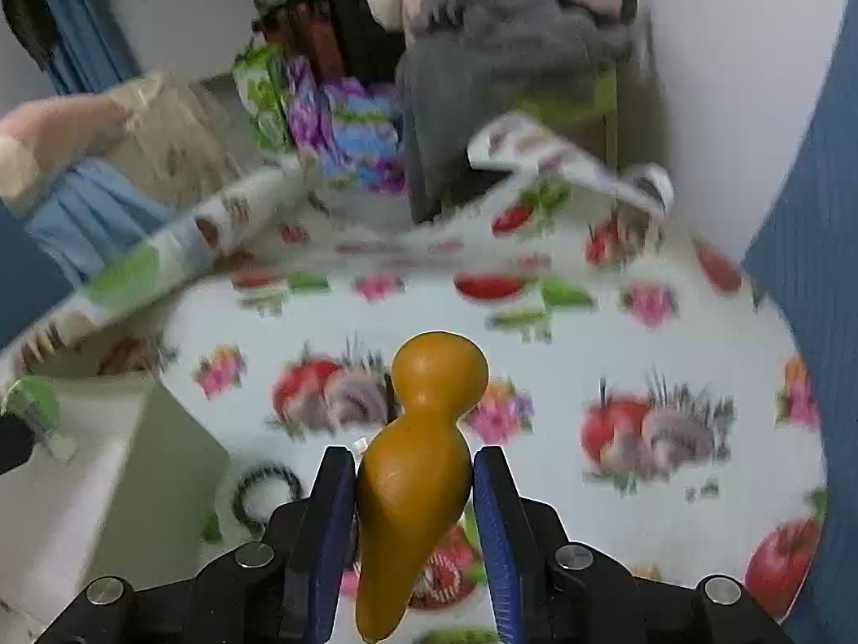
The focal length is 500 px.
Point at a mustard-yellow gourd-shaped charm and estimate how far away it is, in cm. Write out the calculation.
Pixel: (413, 478)
Opposite edges: (358, 472), (464, 505)
Span in pixels = sqrt((464 - 358)**2 + (505 - 472)**2) = 111 px
Physical span ~ 2.7 cm
Distance = focal length * physical span / span in pixels = 500 * 2.7 / 111 = 12.2 cm
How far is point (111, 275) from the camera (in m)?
0.450
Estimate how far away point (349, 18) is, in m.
1.290
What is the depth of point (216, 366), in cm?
43.4
